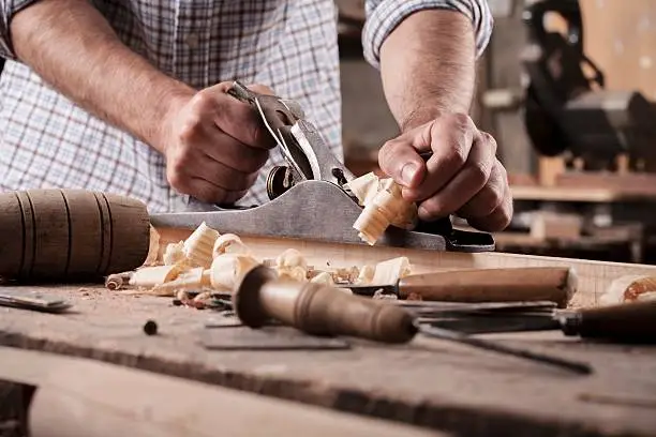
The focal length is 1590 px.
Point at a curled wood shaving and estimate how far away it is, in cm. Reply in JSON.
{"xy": [381, 207], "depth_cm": 130.9}
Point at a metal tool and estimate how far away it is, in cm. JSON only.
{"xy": [348, 314], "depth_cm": 94.9}
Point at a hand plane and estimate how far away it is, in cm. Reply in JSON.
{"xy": [311, 194], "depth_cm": 142.7}
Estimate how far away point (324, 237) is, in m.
1.392
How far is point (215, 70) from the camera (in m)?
1.746
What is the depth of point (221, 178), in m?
1.498
